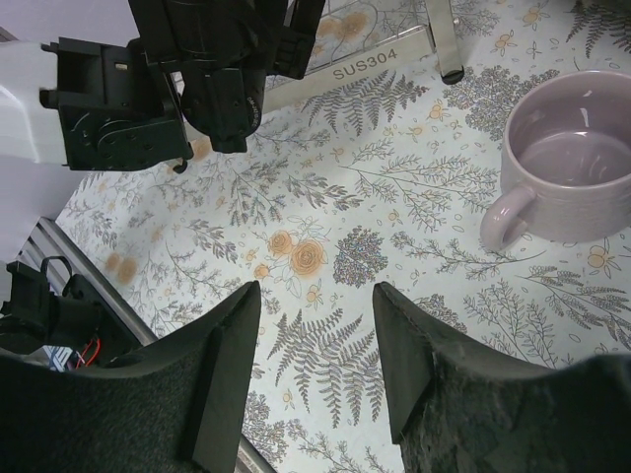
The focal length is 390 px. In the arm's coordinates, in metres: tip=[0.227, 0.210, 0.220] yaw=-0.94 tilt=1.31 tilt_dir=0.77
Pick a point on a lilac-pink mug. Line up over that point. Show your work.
Lilac-pink mug: pixel (566, 147)
Spot straight below the gripper: (437, 350)
Gap right in the picture ≈ 0.128 m
Gap up in the picture ≈ 0.159 m
Picture right, in the arm's axes = (cos(yaw), sin(yaw)) = (cos(-0.94), sin(-0.94)) = (0.590, -0.808)
Picture up, in the arm's axes = (-sin(yaw), cos(yaw)) = (0.808, 0.590)
Move = gap right × picture right + gap up × picture up = 0.128 × (0.590, -0.808) + 0.159 × (0.808, 0.590) = (0.204, -0.010) m
Goal = tip + move = (0.227, 0.210) + (0.204, -0.010) = (0.431, 0.200) m
Length of the move = √(0.204² + (-0.010)²) = 0.204 m
Lined up before moving (within 0.02 m)? 0.204 ≥ 0.02, so no
